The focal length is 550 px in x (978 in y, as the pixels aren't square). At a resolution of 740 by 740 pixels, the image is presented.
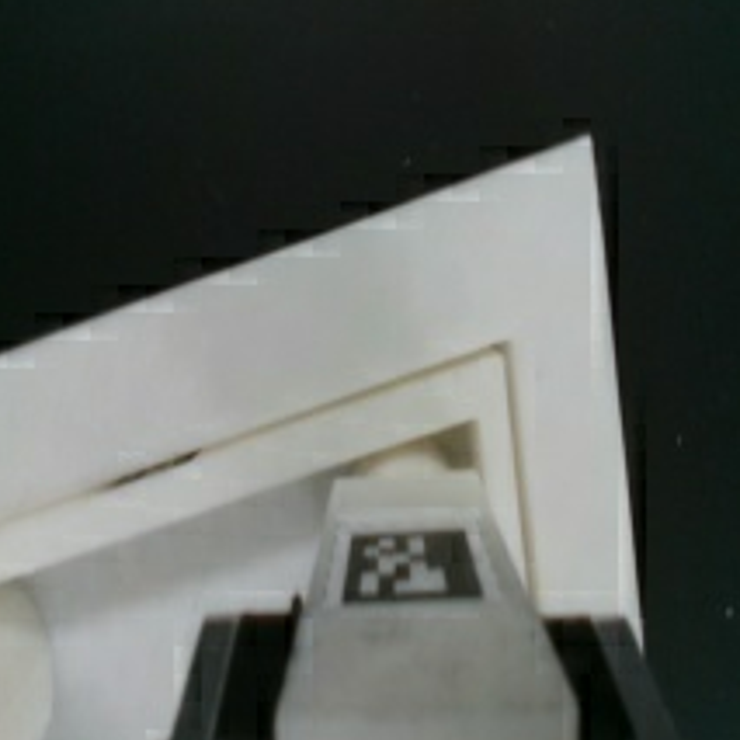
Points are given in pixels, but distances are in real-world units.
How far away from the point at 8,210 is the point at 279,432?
89 mm

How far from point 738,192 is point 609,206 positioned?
3.3 centimetres

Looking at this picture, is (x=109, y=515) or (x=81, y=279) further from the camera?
(x=81, y=279)

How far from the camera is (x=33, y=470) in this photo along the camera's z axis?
0.127 m

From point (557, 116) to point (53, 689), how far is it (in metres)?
0.164

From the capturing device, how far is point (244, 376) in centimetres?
12.3

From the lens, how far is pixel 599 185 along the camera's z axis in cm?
14.2

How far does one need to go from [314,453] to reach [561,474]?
0.055m

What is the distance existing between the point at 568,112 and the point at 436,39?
36mm

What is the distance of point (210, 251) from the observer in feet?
0.488

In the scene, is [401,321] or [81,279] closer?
[401,321]

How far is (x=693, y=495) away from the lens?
146 mm

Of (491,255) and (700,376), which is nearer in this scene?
(491,255)

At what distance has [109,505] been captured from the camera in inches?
5.03

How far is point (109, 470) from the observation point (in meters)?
0.126

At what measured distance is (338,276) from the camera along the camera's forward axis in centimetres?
12.1

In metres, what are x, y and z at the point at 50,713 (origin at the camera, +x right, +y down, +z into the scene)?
(-0.089, 0.054, 0.154)

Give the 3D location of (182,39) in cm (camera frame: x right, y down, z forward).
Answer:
(-5.0, -4.9, 14.6)

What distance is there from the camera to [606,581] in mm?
120

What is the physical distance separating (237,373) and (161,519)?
0.027 m

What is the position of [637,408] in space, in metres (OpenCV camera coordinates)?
(0.071, 0.006, 0.145)
